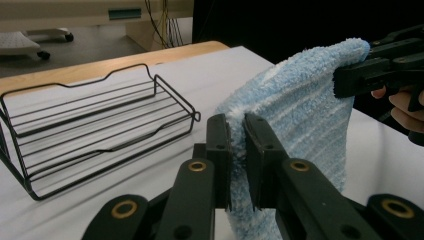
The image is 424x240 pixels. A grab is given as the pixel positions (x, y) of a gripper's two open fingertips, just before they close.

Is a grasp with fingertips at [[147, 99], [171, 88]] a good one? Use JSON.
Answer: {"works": true}

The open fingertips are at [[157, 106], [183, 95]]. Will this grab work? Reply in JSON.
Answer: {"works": true}

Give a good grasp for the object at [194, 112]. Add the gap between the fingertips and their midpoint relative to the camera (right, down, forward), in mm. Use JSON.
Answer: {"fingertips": [[158, 107], [187, 97]], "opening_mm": 56, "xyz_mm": [-64, -29, 356]}

